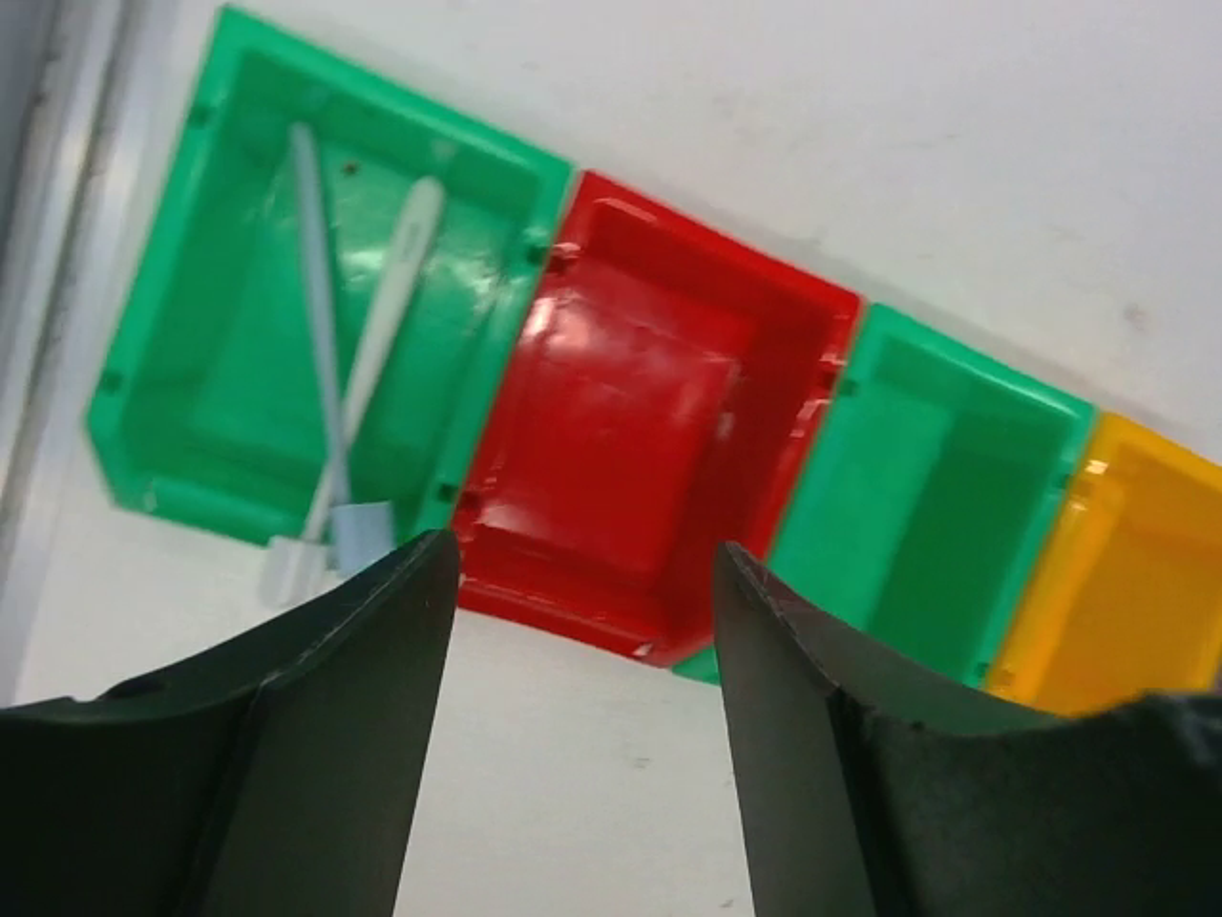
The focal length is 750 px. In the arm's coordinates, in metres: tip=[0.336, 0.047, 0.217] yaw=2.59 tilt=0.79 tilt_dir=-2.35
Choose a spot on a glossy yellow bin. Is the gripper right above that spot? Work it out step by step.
Glossy yellow bin: pixel (1117, 619)
Going straight down, the gripper lands at: (505, 450)
Gap right in the picture ≈ 0.320 m
Gap up in the picture ≈ -0.092 m
Picture right, in the arm's axes = (cos(yaw), sin(yaw)) = (cos(2.59), sin(2.59)) = (-0.852, 0.524)
Picture up, in the arm's axes = (-sin(yaw), cos(yaw)) = (-0.524, -0.852)
Move = gap right × picture right + gap up × picture up = 0.320 × (-0.852, 0.524) + (-0.092) × (-0.524, -0.852) = (-0.224, 0.246) m
Target = tip + move = (0.336, 0.047) + (-0.224, 0.246) = (0.112, 0.293) m
Distance to move = √((-0.224)² + 0.246²) = 0.333 m
Lined up (within 0.02 m)? 0.333 ≥ 0.02, so no
